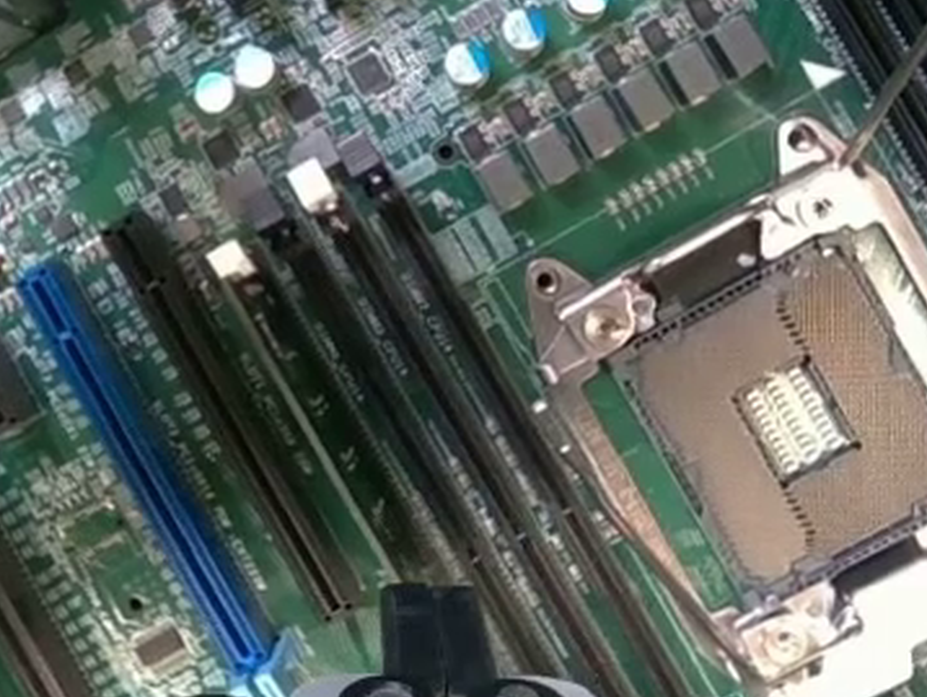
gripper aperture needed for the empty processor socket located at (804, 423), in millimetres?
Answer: 48 mm
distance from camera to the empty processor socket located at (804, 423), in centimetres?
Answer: 20.1 cm
